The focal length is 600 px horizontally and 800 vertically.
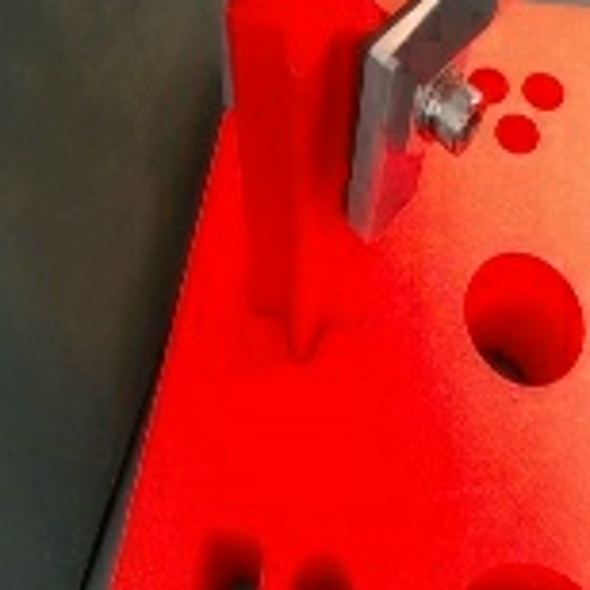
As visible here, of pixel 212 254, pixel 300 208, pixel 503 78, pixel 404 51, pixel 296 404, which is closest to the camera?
pixel 404 51

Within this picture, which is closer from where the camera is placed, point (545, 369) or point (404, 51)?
point (404, 51)

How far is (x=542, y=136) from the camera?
0.715 ft

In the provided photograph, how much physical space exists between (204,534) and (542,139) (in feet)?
0.507

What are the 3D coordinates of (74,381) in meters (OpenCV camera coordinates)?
(-0.081, 0.024, 0.220)

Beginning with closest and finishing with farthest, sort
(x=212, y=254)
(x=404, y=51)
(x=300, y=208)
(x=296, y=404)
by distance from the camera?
(x=404, y=51) → (x=300, y=208) → (x=296, y=404) → (x=212, y=254)

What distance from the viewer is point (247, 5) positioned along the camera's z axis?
123 mm

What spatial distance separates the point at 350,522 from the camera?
0.168m

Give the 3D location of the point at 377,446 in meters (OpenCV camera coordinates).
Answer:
(0.024, 0.033, 0.176)

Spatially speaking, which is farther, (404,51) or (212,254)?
(212,254)

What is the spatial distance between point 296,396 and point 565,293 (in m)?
0.091

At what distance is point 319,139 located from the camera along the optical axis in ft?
0.430

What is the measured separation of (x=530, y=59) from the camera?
0.233 meters

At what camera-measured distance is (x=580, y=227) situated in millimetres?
202

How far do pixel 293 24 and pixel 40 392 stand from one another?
0.144 meters

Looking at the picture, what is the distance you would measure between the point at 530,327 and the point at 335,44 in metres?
0.129

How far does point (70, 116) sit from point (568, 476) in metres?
0.197

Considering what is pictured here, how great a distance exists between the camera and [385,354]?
0.615 ft

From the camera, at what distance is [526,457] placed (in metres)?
0.172

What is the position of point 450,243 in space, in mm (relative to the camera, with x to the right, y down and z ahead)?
(52, -13, 202)

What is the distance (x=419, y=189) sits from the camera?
0.695ft

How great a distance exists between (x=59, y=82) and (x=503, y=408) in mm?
183

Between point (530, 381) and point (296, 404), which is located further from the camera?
point (530, 381)
